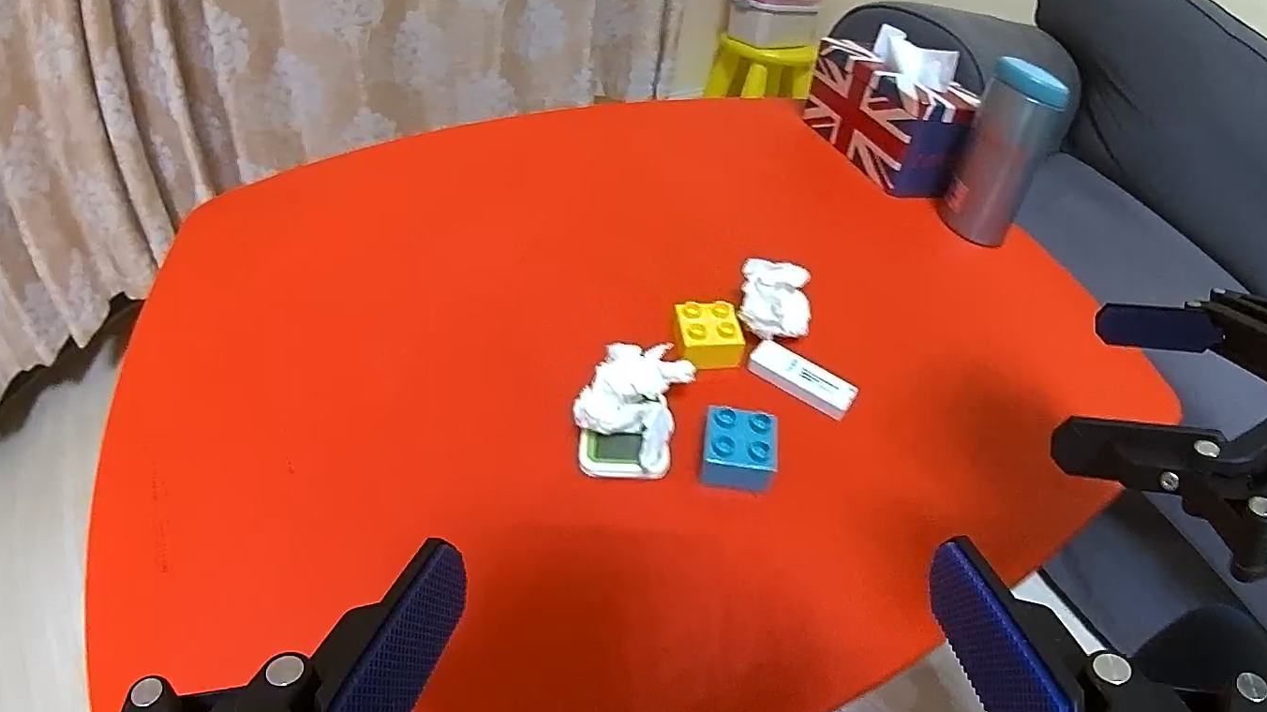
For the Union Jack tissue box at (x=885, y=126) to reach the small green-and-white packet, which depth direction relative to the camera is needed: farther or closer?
closer
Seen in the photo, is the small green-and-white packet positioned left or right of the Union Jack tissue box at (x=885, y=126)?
left
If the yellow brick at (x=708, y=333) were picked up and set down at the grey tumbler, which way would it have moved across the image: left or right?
right
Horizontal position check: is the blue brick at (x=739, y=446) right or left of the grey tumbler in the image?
left
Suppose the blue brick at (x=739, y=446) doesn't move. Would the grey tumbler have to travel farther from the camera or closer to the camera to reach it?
closer
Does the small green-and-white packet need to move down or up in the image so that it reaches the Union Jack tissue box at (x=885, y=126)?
up
